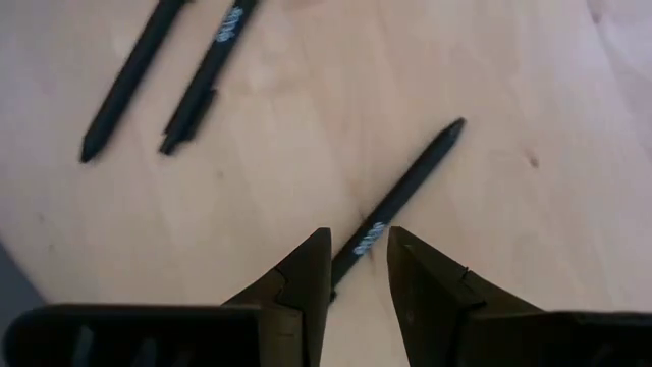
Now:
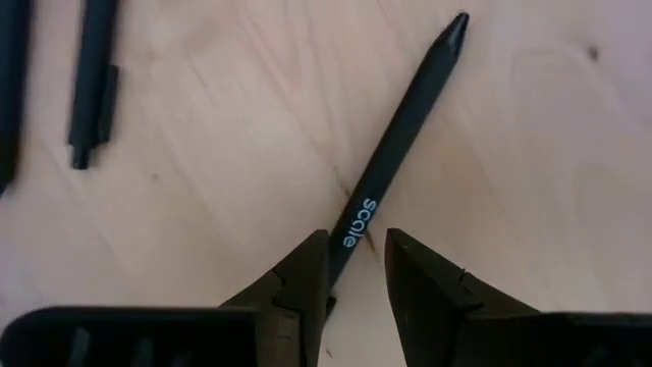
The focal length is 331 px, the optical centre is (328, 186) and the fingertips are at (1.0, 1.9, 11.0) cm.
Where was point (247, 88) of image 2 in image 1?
[307, 129]
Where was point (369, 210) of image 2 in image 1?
[377, 230]
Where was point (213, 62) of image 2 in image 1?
[287, 105]
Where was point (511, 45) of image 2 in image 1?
[487, 145]
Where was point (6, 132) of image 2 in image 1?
[114, 113]
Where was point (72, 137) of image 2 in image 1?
[169, 128]
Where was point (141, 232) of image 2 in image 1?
[196, 215]
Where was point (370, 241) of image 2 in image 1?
[372, 255]
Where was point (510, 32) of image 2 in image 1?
[488, 136]
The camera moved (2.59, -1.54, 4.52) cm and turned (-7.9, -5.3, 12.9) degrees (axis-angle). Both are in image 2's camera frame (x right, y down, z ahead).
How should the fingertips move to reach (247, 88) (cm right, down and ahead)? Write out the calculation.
In image 1: (307, 129)
Lens distortion: small
With the camera's turn undone = (307, 129) rotated by (7.9, 5.3, -12.9) degrees = (319, 84)
Parallax in x = 319 - 247 = 72 px
Pixels from centre = 319 - 328 = -9 px
Depth = (focal length * move right - pixels from centre * move ahead) / parallax = (331 * 2.59 - (-9) * 4.52) / 72 = (857.29 - (-40.68)) / 72 = 897.97 / 72 = 12.5 cm
Right of the camera = (x - centre x) * depth / focal length = (247 - 328) * 12.5 / 331 = -3.1 cm
Down from the camera = (y - centre y) * depth / focal length = (88 - 186) * 12.5 / 331 = -3.7 cm
From the fingertips = (right, down, depth) - fingertips = (-3.1, -3.7, 12.5) - (1.0, 1.9, 11.0) = (-4.1, -5.6, 1.5) cm
Would closing now pinch that exact spot? no
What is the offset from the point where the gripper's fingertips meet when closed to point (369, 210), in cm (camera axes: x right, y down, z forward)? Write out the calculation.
In image 1: (377, 230)
Lens distortion: small
With the camera's turn undone = (377, 230) rotated by (7.9, 5.3, -12.9) degrees = (412, 169)
Parallax in x = 412 - 369 = 43 px
Pixels from centre = 412 - 328 = 84 px
Depth = (focal length * move right - pixels from centre * move ahead) / parallax = (331 * 2.59 - 84 * 4.52) / 43 = (857.29 - 379.68) / 43 = 477.61 / 43 = 11.1 cm
Right of the camera = (x - centre x) * depth / focal length = (369 - 328) * 11.1 / 331 = 1.4 cm
Down from the camera = (y - centre y) * depth / focal length = (210 - 186) * 11.1 / 331 = 0.8 cm
From the fingertips = (right, down, depth) - fingertips = (1.4, 0.8, 11.1) - (1.0, 1.9, 11.0) = (0.4, -1.1, 0.1) cm
Would closing now pinch that exact spot? maybe
